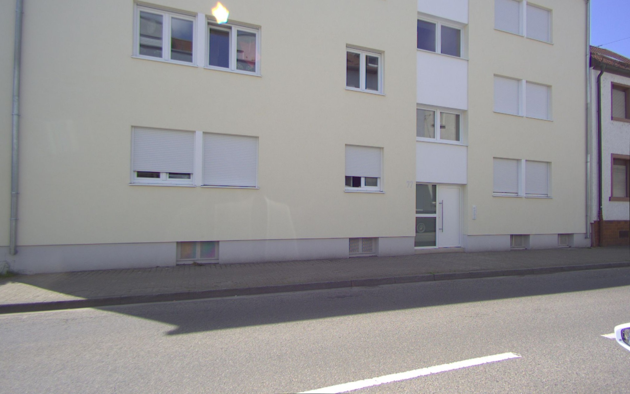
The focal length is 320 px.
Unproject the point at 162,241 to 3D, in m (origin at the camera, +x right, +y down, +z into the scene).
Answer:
(-3.56, 0.93, 7.42)

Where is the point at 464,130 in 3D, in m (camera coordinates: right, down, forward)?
(4.87, -2.19, 10.69)

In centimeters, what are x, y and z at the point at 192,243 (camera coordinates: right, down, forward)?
(-306, 103, 788)

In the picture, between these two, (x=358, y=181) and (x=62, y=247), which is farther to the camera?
(x=358, y=181)

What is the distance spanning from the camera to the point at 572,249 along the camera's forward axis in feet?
33.5

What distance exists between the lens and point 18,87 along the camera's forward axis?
21.3 feet

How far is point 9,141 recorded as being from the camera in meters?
6.39

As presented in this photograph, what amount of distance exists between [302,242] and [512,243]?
7729mm

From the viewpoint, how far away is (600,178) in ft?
42.4

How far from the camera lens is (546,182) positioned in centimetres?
1211

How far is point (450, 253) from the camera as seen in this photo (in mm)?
8754

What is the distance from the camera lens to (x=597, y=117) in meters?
12.9

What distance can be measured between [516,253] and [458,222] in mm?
2081

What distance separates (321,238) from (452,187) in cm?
498

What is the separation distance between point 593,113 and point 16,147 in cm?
1819

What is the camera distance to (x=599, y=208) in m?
13.0

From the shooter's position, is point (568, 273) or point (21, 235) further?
point (568, 273)

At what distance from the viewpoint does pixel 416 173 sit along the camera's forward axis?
33.0 feet

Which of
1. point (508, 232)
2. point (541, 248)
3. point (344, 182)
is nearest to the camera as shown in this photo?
point (344, 182)

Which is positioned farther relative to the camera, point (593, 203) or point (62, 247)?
point (593, 203)

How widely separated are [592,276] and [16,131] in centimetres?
1223

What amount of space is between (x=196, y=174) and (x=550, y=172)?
1238 cm

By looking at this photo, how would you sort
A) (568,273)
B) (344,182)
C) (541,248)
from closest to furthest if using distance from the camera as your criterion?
(568,273) < (344,182) < (541,248)
